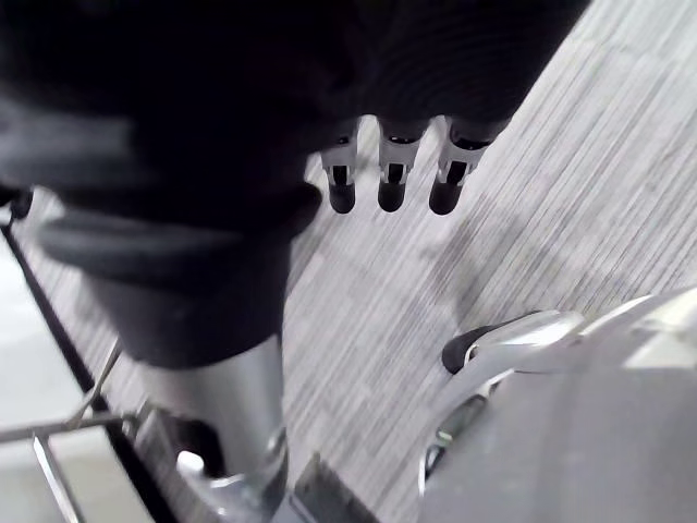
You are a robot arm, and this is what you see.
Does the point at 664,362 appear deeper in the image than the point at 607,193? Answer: no
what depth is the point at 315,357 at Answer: 27.5 inches
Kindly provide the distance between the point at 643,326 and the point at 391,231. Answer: 21.1 inches
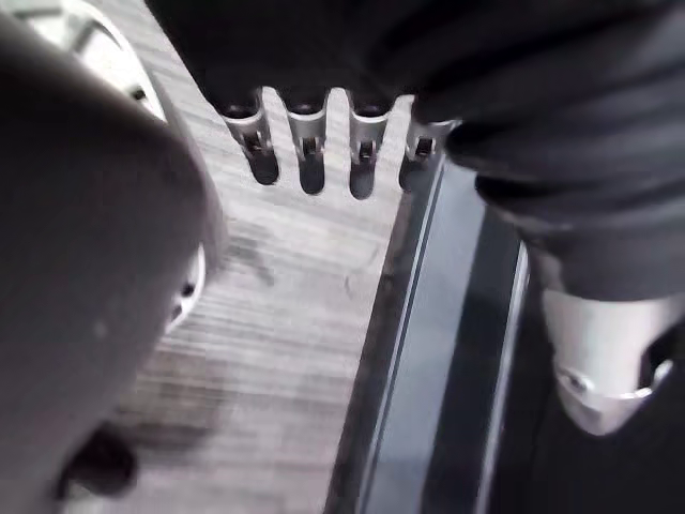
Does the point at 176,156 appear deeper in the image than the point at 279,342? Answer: no
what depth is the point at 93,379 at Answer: 4.7 inches
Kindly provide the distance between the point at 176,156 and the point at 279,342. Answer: 17.5 inches
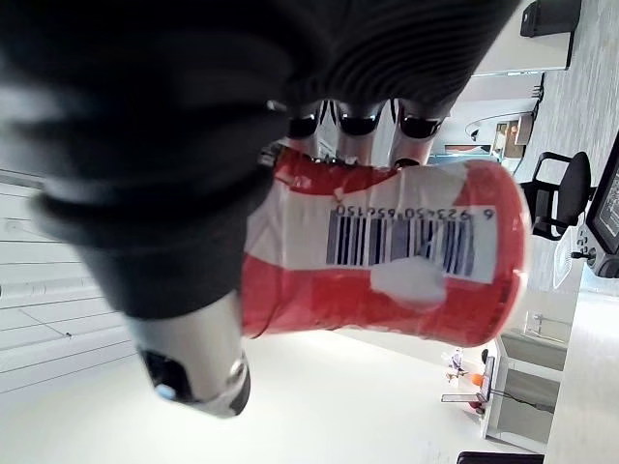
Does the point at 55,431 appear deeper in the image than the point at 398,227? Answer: yes
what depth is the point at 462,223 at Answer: 3.3 inches
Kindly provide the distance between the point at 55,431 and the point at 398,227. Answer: 76.1 inches
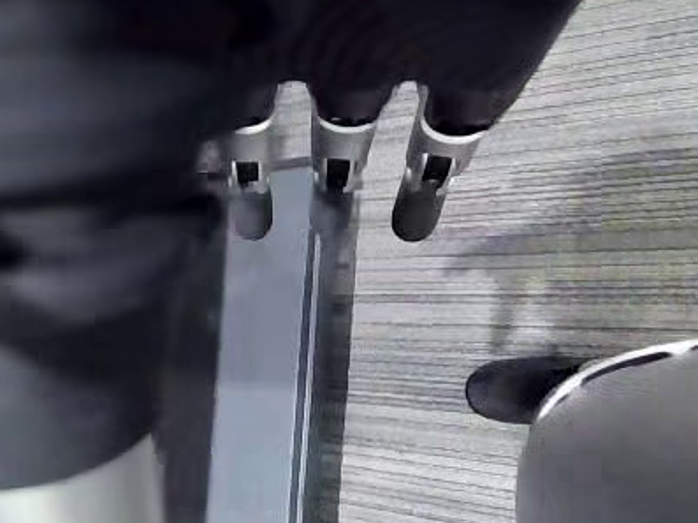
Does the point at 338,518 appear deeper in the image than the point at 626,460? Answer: yes
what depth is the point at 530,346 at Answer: 23.6 inches
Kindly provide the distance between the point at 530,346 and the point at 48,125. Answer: 23.6 inches
